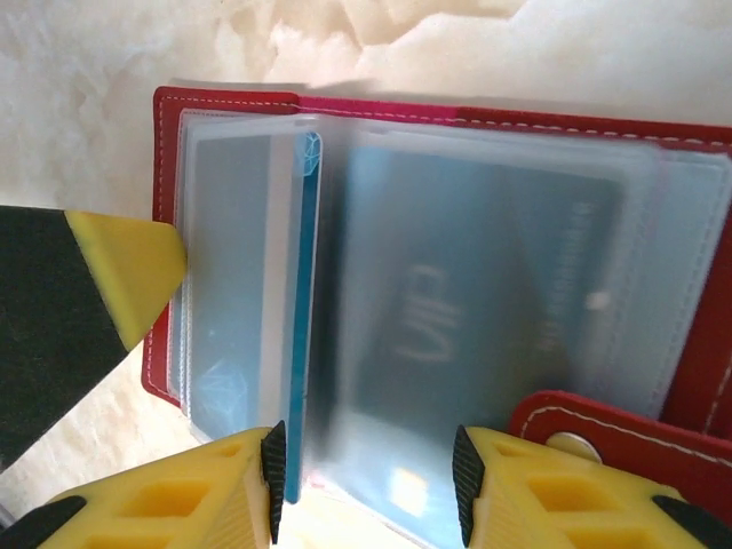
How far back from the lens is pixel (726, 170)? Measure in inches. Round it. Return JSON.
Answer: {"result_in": 3}
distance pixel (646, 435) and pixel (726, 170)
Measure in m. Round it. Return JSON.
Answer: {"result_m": 0.04}
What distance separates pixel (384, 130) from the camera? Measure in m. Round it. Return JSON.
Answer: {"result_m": 0.10}
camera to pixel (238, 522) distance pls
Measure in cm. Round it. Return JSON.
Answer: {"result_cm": 7}
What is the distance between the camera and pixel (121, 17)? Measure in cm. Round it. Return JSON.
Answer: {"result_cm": 15}
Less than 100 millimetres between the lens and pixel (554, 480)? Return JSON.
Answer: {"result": true}
